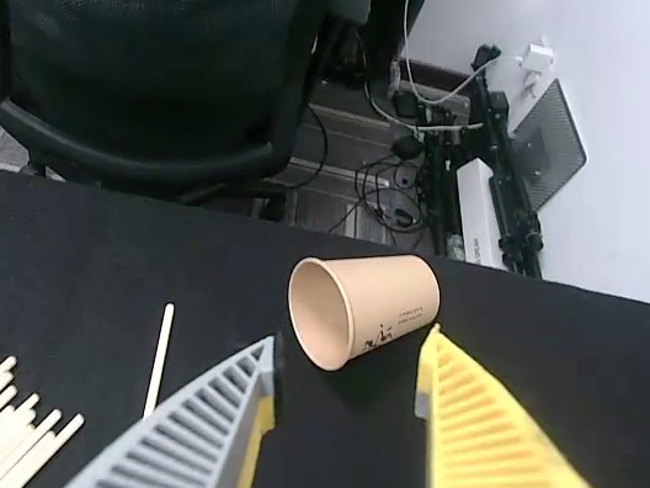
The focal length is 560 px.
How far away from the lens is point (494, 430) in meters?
0.098

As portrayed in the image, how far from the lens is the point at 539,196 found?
120.2 centimetres

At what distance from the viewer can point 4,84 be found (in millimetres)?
754

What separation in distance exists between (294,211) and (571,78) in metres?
0.685

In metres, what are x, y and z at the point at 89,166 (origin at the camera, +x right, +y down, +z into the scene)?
(-0.334, -0.109, 0.786)

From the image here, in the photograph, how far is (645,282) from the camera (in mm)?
914

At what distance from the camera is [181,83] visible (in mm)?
682

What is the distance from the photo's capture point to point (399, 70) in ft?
5.280

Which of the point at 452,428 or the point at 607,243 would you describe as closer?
the point at 452,428

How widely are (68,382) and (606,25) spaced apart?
1.144 metres

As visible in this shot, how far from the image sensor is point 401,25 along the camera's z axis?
1463mm

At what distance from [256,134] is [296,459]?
566mm

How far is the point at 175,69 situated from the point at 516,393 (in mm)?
513

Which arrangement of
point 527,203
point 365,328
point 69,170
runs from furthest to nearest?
1. point 527,203
2. point 69,170
3. point 365,328

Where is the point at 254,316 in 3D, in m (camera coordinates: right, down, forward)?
(-0.051, 0.052, 0.398)

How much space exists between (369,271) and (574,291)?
0.224 meters

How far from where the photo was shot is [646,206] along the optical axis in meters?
0.937

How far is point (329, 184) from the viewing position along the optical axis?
1509mm

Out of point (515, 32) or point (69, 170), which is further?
point (515, 32)

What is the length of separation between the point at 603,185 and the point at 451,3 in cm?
68.8

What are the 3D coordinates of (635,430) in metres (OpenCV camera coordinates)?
(0.236, 0.142, 0.431)

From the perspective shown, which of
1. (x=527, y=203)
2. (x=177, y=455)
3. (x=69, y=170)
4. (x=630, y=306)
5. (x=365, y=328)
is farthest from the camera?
(x=527, y=203)
